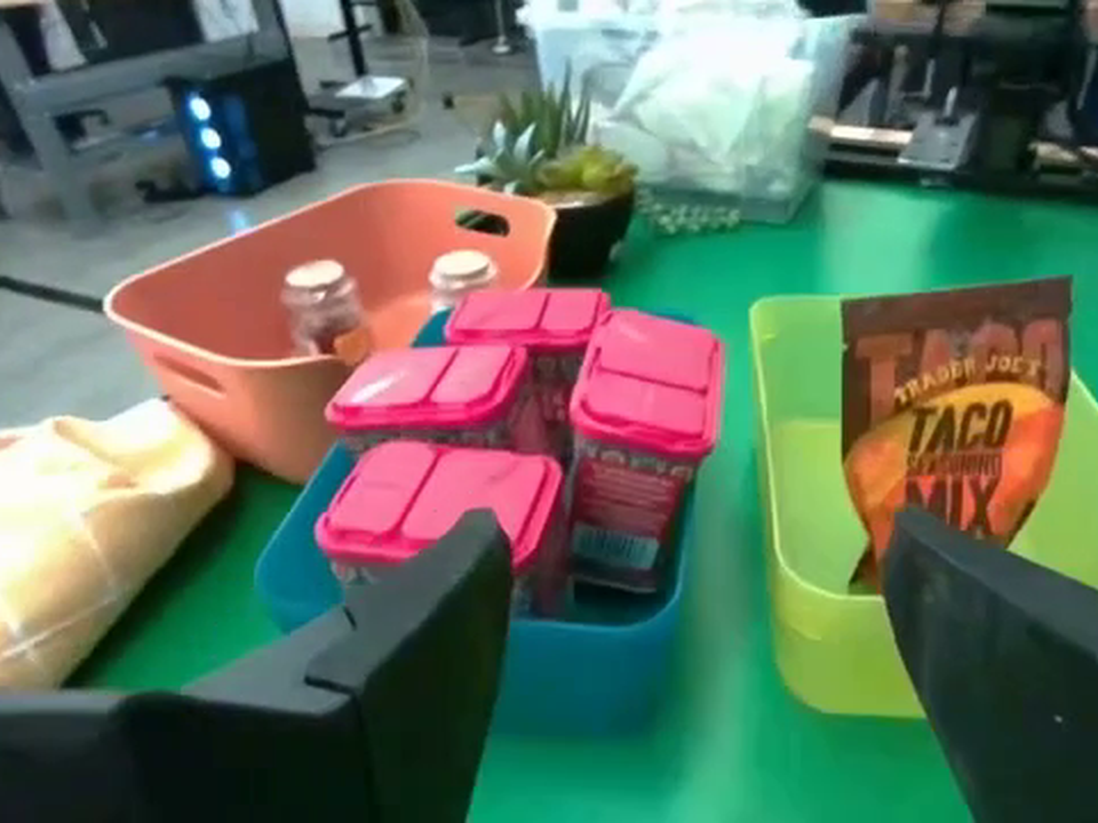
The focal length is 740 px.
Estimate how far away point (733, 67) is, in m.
0.546
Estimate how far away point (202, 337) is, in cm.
39.0
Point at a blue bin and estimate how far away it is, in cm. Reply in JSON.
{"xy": [621, 648], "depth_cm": 21.4}
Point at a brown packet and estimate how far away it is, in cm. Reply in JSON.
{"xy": [952, 435], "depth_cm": 25.1}
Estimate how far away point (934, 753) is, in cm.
23.9
